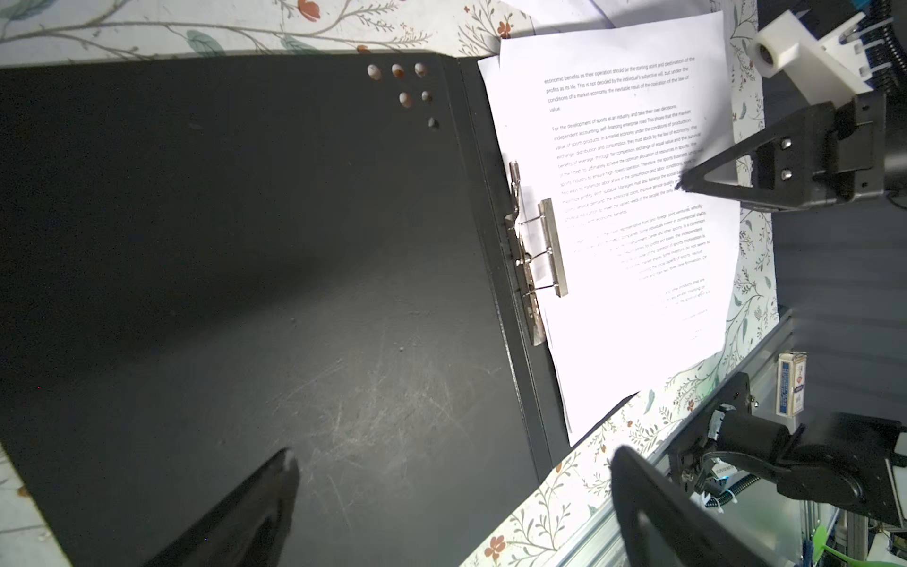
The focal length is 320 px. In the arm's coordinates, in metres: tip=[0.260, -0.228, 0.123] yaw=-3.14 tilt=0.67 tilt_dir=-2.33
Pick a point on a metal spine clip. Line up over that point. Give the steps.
Metal spine clip: pixel (524, 258)
Where the gripper would land: (364, 378)
Error right in the picture: about 0.119 m
Error up in the picture: about 0.069 m
Picture right, in the arm's axes = (cos(yaw), sin(yaw)) = (cos(-3.14), sin(-3.14)) = (-1.000, -0.002)
Picture up, in the arm's axes = (-sin(yaw), cos(yaw)) = (0.002, -1.000)
Move = error right * picture right + error up * picture up = 0.119 * (-1.000, -0.002) + 0.069 * (0.002, -1.000) = (-0.119, -0.069) m
Goal = tip + move = (0.260, -0.228) + (-0.119, -0.069) = (0.141, -0.297) m
Distance to move = sqrt((-0.119)^2 + (-0.069)^2) = 0.138 m
Lined up already (within 0.02 m)? 0.138 >= 0.02, so no
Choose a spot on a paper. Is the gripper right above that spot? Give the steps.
Paper: pixel (615, 111)
Where the gripper would land: (364, 378)
Error right in the picture: about 0.216 m
Error up in the picture: about 0.194 m
Picture right, in the arm's axes = (cos(yaw), sin(yaw)) = (cos(-3.14), sin(-3.14)) = (-1.000, -0.002)
Picture up, in the arm's axes = (-sin(yaw), cos(yaw)) = (0.002, -1.000)
Move = error right * picture right + error up * picture up = 0.216 * (-1.000, -0.002) + 0.194 * (0.002, -1.000) = (-0.216, -0.194) m
Goal = tip + move = (0.260, -0.228) + (-0.216, -0.194) = (0.044, -0.422) m
Distance to move = sqrt((-0.216)^2 + (-0.194)^2) = 0.290 m
Lined up (within 0.02 m)? 0.290 >= 0.02, so no
